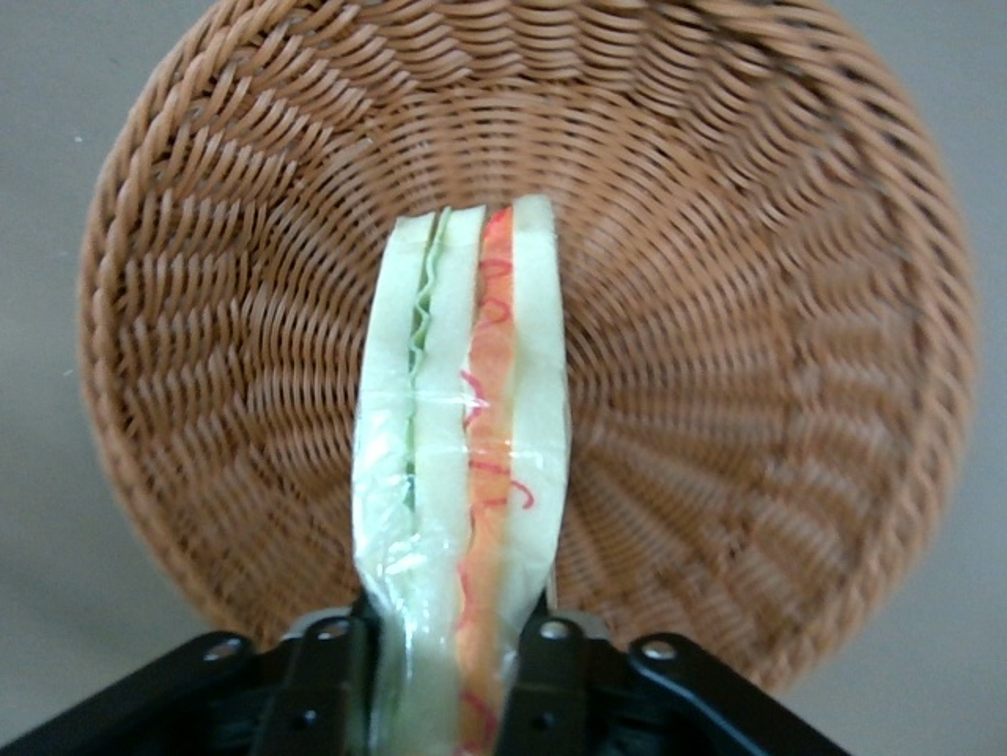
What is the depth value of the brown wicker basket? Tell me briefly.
22.3 cm from the camera.

